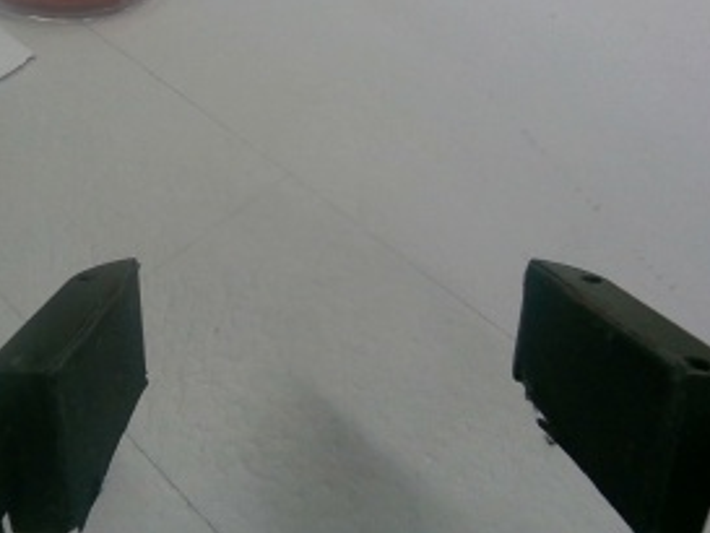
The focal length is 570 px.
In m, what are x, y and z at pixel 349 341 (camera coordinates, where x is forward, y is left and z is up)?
(0.154, 0.002, -0.020)

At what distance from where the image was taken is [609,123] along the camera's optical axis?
0.243 metres

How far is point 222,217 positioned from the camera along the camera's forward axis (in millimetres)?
169

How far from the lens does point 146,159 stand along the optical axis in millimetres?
176

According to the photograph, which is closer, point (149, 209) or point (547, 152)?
point (149, 209)

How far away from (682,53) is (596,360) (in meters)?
0.267

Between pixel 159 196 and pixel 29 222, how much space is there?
0.038m

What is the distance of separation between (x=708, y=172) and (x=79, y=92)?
0.238 m

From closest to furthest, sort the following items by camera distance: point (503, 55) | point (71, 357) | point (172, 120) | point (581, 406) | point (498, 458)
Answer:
point (71, 357) < point (581, 406) < point (498, 458) < point (172, 120) < point (503, 55)

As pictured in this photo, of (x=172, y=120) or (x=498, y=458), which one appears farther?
(x=172, y=120)

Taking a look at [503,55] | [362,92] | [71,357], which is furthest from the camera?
[503,55]

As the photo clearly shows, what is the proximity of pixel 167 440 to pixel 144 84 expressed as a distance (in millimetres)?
132

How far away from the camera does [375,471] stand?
13.4cm

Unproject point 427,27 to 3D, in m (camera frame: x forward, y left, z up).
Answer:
(0.259, -0.032, 0.107)

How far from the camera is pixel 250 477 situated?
0.126m

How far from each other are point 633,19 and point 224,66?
8.48 inches

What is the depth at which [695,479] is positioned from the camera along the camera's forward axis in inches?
2.96

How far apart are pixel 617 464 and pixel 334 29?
21.1 cm

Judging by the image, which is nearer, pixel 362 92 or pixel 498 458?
pixel 498 458

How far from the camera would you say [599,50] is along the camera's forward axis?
0.278 m

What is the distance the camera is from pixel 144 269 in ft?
0.499

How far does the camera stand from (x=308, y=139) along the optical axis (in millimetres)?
198

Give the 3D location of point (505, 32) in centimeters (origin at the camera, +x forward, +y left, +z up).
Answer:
(27.0, -6.8, 10.8)
